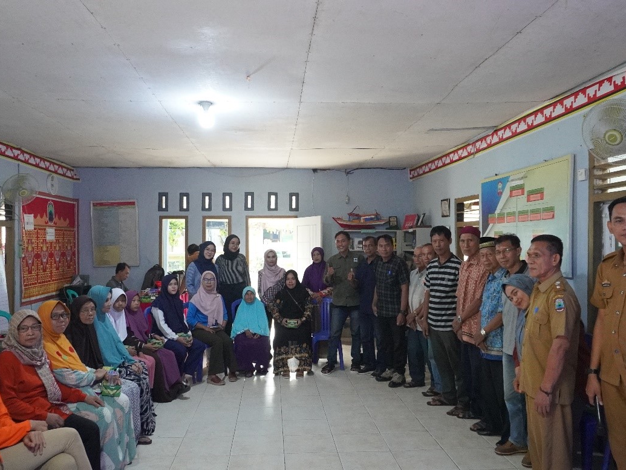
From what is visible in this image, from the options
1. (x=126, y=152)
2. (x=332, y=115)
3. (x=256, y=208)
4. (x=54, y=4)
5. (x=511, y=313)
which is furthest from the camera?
(x=256, y=208)

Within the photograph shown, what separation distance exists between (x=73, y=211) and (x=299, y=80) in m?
5.66

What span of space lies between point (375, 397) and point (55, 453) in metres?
2.95

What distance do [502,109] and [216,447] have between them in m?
3.75

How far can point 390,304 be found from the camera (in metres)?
5.18

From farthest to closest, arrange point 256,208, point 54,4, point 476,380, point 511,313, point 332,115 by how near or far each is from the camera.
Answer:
point 256,208
point 332,115
point 476,380
point 511,313
point 54,4

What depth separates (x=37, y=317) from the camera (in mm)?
2884

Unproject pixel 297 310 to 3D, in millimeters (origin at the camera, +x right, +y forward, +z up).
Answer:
(-168, 5698, -837)

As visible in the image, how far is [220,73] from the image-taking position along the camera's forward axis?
143 inches

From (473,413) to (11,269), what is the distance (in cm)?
546

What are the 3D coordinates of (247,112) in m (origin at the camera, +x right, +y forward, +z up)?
(-0.61, 4.75, 1.14)

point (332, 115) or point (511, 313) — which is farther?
point (332, 115)

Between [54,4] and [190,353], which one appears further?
[190,353]

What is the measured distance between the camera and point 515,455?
11.4 feet

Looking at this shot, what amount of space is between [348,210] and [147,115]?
4379 millimetres

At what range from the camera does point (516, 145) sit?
508cm

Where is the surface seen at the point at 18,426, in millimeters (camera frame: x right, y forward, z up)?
(-1437, 2485, -931)

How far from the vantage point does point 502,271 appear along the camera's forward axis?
366 cm

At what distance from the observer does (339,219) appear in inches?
324

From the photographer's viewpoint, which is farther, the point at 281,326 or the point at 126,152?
the point at 126,152

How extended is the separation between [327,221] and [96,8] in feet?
20.1

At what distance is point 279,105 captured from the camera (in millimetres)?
4521

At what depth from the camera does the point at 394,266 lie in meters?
5.20
